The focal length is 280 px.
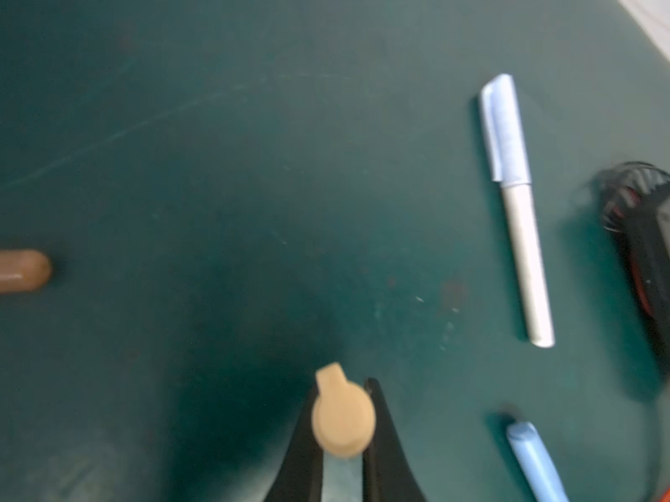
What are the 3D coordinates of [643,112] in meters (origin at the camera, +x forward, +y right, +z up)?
(0.238, 0.267, 0.112)

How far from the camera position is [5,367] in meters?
0.078

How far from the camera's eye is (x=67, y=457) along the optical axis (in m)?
0.081

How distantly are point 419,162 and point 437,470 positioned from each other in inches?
5.16

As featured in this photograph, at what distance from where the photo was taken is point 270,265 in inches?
4.20

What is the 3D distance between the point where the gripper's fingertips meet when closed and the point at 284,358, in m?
0.023

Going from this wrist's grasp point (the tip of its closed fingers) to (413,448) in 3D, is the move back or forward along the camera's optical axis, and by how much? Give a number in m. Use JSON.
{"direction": "forward", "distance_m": 0.026}

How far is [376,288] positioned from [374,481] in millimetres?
69

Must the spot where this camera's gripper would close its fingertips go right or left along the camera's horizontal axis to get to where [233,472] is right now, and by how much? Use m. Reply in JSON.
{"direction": "left", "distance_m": 0.033}

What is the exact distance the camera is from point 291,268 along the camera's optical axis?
0.109 meters

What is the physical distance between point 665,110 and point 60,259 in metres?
0.444

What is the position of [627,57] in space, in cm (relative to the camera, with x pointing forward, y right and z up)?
(23.9, 25.7, 15.8)

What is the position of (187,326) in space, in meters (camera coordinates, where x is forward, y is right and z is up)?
(0.095, -0.049, -0.023)

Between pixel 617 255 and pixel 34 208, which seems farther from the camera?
pixel 617 255

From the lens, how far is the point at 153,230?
94 millimetres

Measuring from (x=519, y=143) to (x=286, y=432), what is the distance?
172 millimetres

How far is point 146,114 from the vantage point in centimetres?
9.6

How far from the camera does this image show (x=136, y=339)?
89mm

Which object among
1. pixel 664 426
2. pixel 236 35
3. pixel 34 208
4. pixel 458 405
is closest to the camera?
pixel 34 208

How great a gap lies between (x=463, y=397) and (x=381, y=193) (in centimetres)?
9.7

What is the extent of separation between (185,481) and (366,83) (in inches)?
6.32

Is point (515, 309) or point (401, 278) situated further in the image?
point (515, 309)

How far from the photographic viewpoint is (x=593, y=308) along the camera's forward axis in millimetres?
179

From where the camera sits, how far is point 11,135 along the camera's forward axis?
3.25 inches

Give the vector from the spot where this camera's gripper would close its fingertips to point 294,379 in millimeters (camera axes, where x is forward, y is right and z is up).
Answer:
(10, -15, 4)

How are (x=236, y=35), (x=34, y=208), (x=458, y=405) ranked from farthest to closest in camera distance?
(x=458, y=405) > (x=236, y=35) > (x=34, y=208)

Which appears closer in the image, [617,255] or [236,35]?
[236,35]
